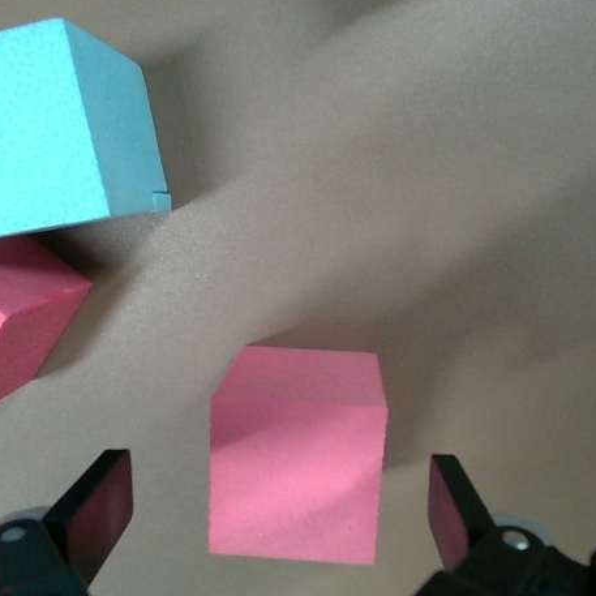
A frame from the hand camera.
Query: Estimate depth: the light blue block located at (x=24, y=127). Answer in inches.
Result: 6.0
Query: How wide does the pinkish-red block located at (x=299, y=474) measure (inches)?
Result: 2.3
